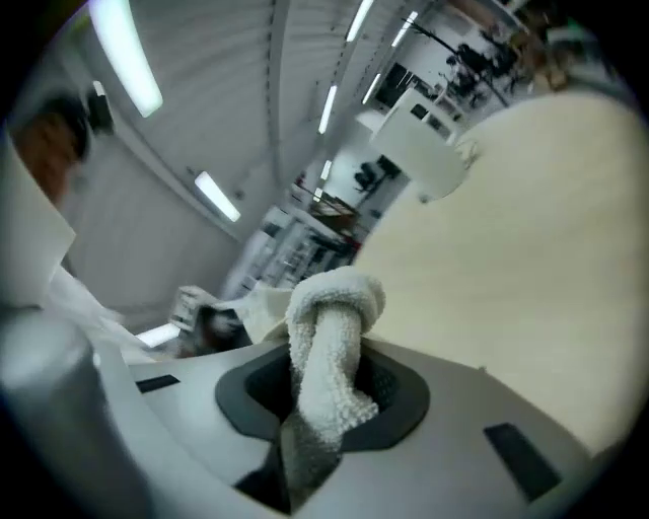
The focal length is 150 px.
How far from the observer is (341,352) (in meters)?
0.062

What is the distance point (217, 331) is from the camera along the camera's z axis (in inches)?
6.38

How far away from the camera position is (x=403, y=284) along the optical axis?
30.7 centimetres

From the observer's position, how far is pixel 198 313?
0.543 ft

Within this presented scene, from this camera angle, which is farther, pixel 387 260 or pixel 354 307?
pixel 387 260

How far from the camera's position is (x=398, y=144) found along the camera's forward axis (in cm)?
31.3

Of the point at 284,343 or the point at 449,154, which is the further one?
the point at 449,154

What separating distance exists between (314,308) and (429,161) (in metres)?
0.440

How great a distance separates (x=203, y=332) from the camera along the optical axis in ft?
0.512

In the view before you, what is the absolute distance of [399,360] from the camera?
0.206 ft

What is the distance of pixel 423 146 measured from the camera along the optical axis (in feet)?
0.933

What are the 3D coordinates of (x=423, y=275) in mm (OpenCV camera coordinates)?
(183, 31, 258)

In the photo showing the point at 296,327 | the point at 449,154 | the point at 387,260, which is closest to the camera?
the point at 296,327

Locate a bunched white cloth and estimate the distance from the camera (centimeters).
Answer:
(330, 325), 7.0 centimeters

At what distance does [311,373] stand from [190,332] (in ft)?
0.665

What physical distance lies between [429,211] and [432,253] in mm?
140

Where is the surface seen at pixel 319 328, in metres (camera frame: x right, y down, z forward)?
(-0.003, 0.034, 0.071)

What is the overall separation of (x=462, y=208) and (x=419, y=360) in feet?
0.973
